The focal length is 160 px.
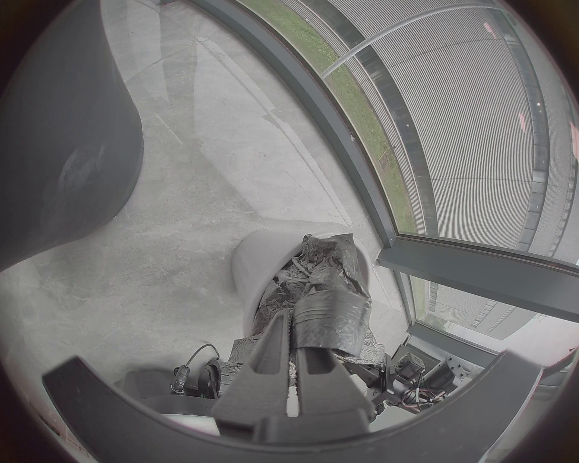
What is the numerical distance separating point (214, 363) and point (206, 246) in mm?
344

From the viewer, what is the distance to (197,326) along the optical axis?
13.23 inches

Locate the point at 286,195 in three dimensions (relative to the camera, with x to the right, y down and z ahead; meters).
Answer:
(-0.008, -0.098, 0.410)

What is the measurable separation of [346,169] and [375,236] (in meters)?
0.34

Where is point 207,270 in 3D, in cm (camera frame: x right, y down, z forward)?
(-19.3, 9.2, 33.9)

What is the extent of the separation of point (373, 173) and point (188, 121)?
0.58 metres

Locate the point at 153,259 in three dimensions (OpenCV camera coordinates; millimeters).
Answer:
(-299, 62, 274)

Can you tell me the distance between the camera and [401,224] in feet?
2.00

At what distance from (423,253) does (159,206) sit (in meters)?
0.88

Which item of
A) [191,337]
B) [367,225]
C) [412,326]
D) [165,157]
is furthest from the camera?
[412,326]

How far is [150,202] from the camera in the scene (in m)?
0.26

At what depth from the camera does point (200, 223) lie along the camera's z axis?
1.049ft

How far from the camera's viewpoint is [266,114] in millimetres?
346

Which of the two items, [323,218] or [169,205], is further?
[323,218]

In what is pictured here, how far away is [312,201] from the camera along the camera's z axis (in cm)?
45.2

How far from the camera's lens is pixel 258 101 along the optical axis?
32.8cm

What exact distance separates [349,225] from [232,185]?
1.354ft

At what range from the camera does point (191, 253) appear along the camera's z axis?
317 millimetres

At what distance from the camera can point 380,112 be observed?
350 mm

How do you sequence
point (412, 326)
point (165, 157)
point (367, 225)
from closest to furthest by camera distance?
point (165, 157) < point (367, 225) < point (412, 326)

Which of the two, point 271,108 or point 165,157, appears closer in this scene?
point 165,157

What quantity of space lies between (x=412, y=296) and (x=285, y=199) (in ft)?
4.06

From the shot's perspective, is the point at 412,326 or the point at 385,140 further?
the point at 412,326
